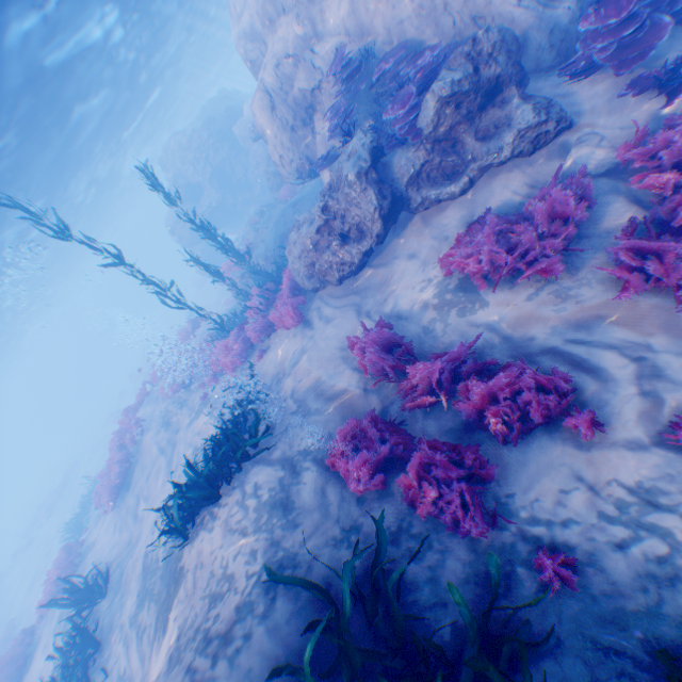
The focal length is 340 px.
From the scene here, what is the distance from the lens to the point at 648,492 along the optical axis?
3.22 meters

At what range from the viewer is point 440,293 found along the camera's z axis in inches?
263

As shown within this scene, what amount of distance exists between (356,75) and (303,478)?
32.8ft

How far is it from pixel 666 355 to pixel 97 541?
18.9 meters

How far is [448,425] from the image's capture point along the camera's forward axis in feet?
16.9

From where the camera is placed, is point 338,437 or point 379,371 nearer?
point 338,437

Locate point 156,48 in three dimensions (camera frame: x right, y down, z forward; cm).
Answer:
(-1150, -1820, 2122)

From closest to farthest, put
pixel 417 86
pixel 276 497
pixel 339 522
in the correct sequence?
pixel 339 522, pixel 276 497, pixel 417 86

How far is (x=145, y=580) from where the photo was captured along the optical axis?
8.91 meters

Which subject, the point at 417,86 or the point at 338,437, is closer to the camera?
the point at 338,437

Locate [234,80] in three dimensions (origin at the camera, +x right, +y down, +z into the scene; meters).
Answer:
(-18.22, -44.77, 58.59)

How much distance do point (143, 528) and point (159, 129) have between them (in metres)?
39.1

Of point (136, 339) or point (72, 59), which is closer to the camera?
point (72, 59)

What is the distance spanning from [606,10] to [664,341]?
228 inches

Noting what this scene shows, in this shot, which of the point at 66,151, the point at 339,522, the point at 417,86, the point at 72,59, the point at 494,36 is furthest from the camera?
the point at 66,151

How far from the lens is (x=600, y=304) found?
480 cm

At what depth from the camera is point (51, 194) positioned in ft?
73.0

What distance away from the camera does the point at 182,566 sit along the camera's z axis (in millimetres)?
6293

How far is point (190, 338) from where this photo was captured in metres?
19.8

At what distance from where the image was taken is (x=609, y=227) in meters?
5.37

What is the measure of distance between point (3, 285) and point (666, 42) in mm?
37137

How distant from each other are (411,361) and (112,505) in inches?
601

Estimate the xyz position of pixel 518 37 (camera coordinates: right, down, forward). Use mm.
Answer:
(3762, -6428, 7230)
